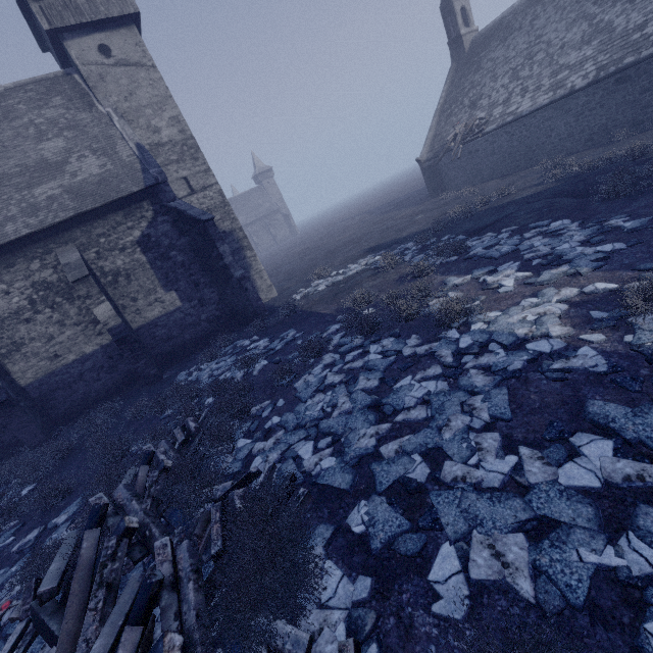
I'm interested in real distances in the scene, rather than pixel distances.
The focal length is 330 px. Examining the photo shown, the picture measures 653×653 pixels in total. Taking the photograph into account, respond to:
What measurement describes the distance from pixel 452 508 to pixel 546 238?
26.3 ft

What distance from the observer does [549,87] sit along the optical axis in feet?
56.5

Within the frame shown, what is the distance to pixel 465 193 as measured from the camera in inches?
796

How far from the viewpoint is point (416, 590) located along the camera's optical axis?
293 cm

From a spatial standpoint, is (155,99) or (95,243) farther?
(155,99)

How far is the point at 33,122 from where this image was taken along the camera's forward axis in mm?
13492

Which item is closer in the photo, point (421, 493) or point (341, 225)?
point (421, 493)

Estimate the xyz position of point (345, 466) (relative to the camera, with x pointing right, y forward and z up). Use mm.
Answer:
(260, 4504, -1935)

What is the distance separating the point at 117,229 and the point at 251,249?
6.39 m

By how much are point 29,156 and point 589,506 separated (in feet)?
63.1

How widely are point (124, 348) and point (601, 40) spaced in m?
25.4

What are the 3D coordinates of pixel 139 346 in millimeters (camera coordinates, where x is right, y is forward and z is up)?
(-7414, 12930, -788)

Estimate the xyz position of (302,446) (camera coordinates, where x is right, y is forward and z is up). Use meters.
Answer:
(-0.39, 5.34, -1.96)

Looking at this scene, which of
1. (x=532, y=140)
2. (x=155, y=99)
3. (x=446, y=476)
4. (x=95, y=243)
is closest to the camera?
(x=446, y=476)

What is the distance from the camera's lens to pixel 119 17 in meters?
14.0

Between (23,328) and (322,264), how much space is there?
48.9 feet

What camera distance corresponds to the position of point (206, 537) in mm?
4379

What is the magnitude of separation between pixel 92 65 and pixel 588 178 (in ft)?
67.5

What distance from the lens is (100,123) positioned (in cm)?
1399

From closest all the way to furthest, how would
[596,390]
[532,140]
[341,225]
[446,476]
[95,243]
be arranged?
[446,476] < [596,390] < [95,243] < [532,140] < [341,225]

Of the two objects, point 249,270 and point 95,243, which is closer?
point 95,243

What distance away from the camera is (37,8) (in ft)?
41.7

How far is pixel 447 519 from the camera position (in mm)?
3268
